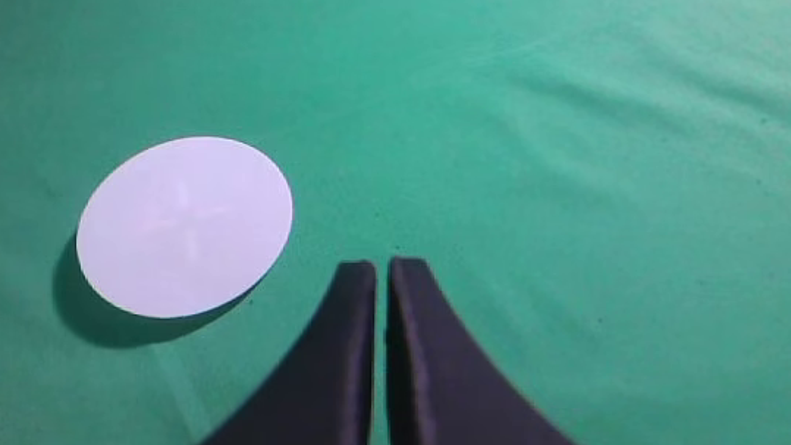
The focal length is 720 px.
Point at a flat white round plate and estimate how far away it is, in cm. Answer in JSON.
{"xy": [185, 225], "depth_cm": 40.6}
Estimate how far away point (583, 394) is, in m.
0.317
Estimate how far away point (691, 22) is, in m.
0.450
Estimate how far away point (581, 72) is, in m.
0.438
